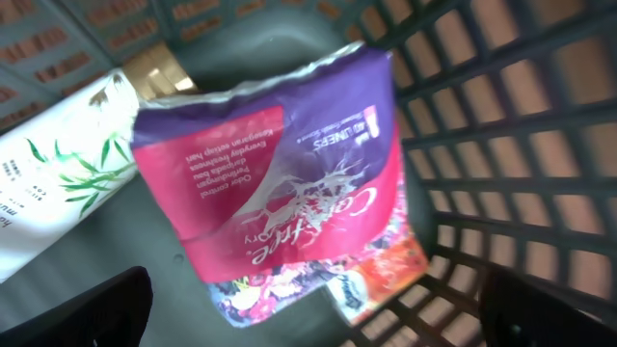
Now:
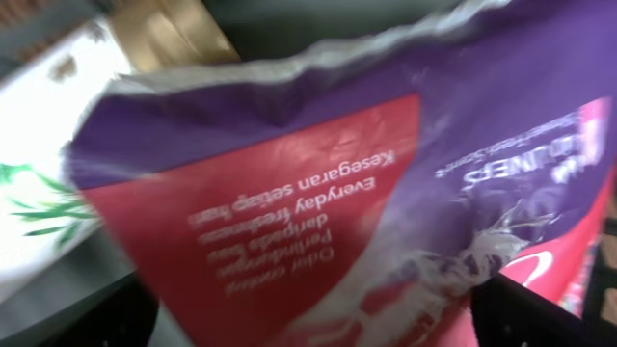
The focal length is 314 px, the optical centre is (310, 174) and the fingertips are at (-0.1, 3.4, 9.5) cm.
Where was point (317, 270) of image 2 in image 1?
[243, 185]
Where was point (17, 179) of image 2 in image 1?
[67, 163]
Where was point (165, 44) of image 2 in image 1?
[158, 85]
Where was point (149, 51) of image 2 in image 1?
[149, 88]
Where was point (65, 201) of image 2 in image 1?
[93, 177]
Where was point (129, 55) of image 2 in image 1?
[137, 90]
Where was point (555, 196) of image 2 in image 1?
[360, 152]
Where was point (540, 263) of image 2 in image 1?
[370, 195]
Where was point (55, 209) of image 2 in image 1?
[86, 183]
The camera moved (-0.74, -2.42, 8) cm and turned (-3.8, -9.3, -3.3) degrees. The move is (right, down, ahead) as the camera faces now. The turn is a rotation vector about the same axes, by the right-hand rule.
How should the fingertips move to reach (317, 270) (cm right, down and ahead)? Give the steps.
Same point in image 1: (243, 185)
Lens distortion: small
With the camera's turn undone = (243, 185) rotated by (3.8, 9.3, 3.3) degrees = (295, 162)
Parallax in y = 162 - 270 = -108 px
Pixels from centre = 162 - 174 = -12 px
Depth = (focal length * move down - pixels from centre * move ahead) / parallax = (314 * (-2.42) - (-12) * 8) / (-108) = (-759.88 - (-96)) / (-108) = -663.88 / (-108) = 6.1 cm
Right of the camera = (x - centre x) * depth / focal length = (317 - 310) * 6.1 / 314 = 0.1 cm
Down from the camera = (y - centre y) * depth / focal length = (270 - 174) * 6.1 / 314 = 1.9 cm
From the fingertips = (right, down, depth) - fingertips = (0.1, 1.9, 6.1) - (-0.1, 3.4, 9.5) = (0.2, -1.5, -3.4) cm
Would the fingertips close on that exact spot? no
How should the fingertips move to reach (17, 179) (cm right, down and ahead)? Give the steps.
Same point in image 1: (67, 163)
Lens distortion: small
With the camera's turn undone = (67, 163) rotated by (3.8, 9.3, 3.3) degrees = (140, 133)
Parallax in x = 140 - 17 = 123 px
Pixels from centre = 140 - 310 = -170 px
Depth = (focal length * move right - pixels from centre * move ahead) / parallax = (314 * (-0.74) - (-170) * 8) / 123 = (-232.36 - (-1360)) / 123 = 1127.64 / 123 = 9.2 cm
Right of the camera = (x - centre x) * depth / focal length = (17 - 310) * 9.2 / 314 = -8.6 cm
Down from the camera = (y - centre y) * depth / focal length = (179 - 174) * 9.2 / 314 = 0.1 cm
From the fingertips = (right, down, depth) - fingertips = (-8.6, 0.1, 9.2) - (-0.1, 3.4, 9.5) = (-8.5, -3.3, -0.3) cm
Would the fingertips close on that exact spot? no
